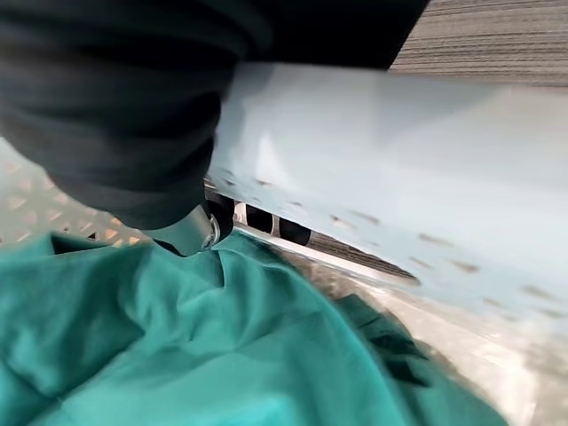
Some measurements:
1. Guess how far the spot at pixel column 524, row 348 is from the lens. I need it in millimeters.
112
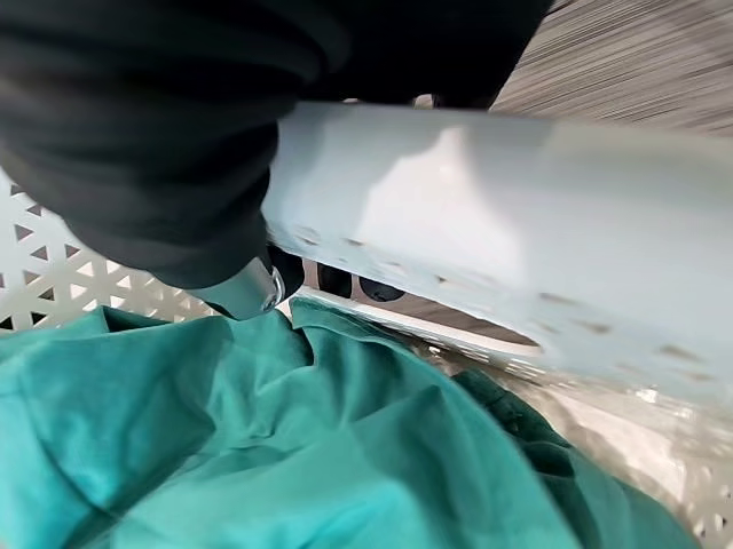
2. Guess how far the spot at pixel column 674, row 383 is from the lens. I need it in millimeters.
63
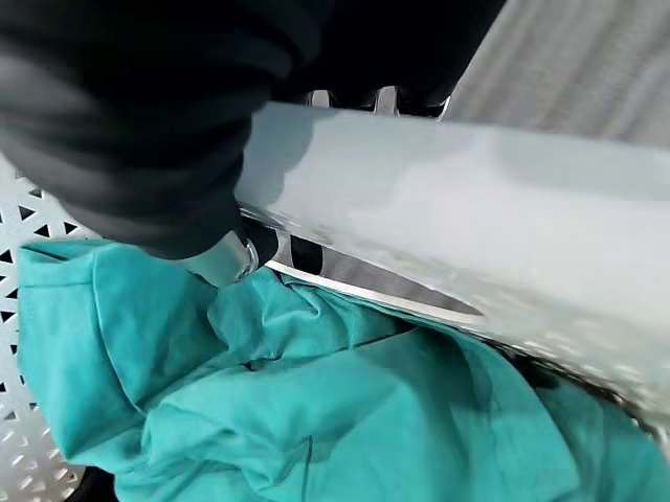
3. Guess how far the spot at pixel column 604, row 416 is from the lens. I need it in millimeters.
106
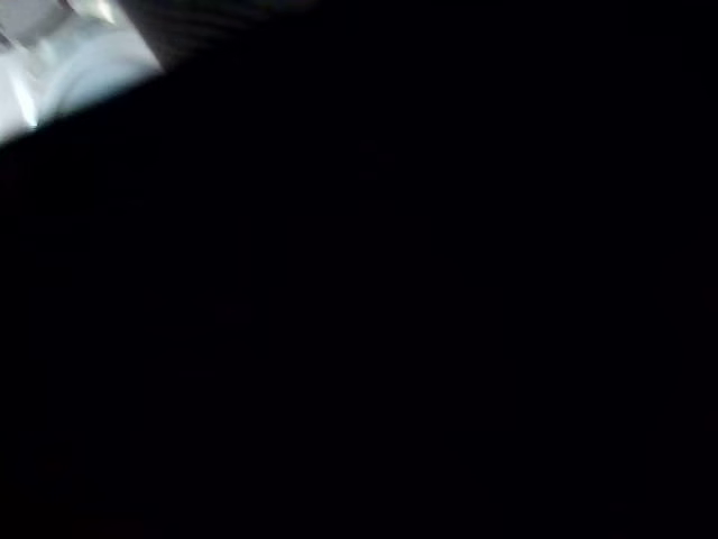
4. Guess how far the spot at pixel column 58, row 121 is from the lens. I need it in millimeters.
115
